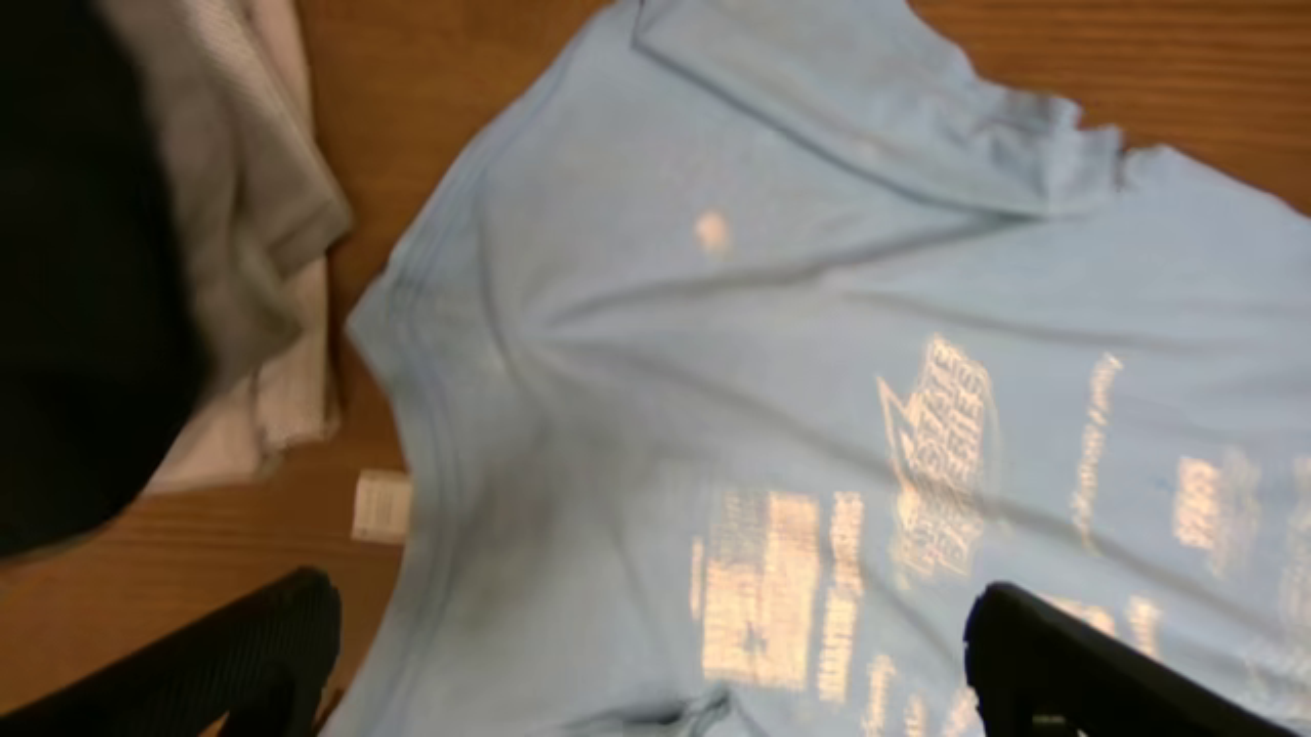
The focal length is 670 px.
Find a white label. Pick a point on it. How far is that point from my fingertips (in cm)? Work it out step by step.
Where the fingertips would meet: pixel (652, 606), depth ≈ 9.5 cm
White label: pixel (384, 488), depth ≈ 28.7 cm
Forward = object depth - fingertip depth = 28.7 - 9.5 = 19.2 cm
Right of the fingertips ≈ -11.8 cm
Down from the fingertips ≈ 1.7 cm
Total distance = √(forward² + right² + down²) = √(19.2² + (-11.8)² + 1.7²) = 22.6 cm
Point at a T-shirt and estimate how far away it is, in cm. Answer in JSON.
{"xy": [834, 349], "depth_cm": 30.6}
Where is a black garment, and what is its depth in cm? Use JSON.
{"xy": [103, 365], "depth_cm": 18.9}
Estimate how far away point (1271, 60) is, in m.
0.322
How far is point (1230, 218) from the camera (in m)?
0.325
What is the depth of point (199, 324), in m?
0.205
